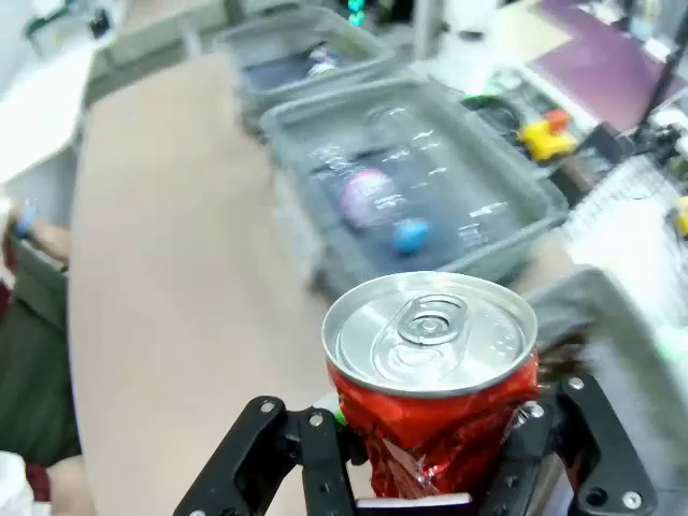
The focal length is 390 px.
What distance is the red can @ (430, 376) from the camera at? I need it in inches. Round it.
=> About 4 in from the camera.
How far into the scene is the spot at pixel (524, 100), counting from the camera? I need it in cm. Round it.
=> Its depth is about 75 cm.
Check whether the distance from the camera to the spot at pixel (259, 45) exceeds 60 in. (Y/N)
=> N.
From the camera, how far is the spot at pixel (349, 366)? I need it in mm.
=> I'd say 111 mm.
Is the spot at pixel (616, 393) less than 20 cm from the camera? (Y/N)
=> N.
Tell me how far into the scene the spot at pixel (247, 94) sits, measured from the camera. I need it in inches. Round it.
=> Approximately 19 in.
